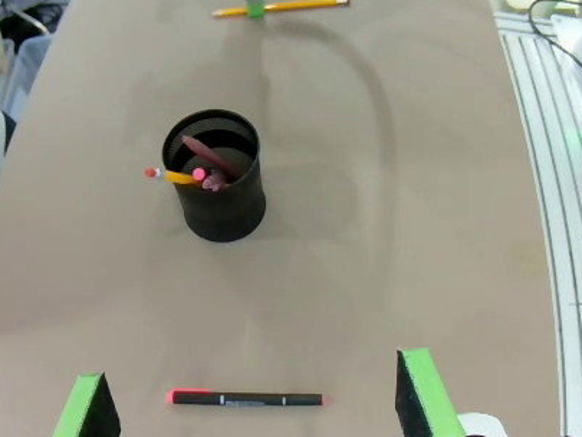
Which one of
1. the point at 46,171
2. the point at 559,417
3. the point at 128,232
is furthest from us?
the point at 46,171

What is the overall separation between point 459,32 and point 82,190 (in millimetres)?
504

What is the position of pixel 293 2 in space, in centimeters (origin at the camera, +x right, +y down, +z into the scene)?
(0.7, -28.3, 64.5)

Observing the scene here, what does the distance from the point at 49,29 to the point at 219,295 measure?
6.358ft

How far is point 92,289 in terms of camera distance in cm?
47.7

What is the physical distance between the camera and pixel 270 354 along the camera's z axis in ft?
1.471

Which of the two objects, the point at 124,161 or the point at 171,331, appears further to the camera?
the point at 124,161

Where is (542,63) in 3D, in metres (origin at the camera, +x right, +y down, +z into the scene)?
(0.428, -0.260, 0.788)

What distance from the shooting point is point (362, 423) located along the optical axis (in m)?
0.420

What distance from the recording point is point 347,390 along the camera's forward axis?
43.3 centimetres

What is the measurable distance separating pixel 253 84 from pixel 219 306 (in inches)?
10.50

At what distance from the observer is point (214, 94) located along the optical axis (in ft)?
1.915

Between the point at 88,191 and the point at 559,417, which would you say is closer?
the point at 559,417

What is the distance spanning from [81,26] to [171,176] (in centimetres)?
39.0

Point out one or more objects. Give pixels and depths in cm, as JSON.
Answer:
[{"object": "black pen", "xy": [245, 401], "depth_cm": 42.0}]

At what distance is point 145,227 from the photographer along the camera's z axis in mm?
506

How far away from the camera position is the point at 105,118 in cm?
57.2

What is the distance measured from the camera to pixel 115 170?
53.8 centimetres
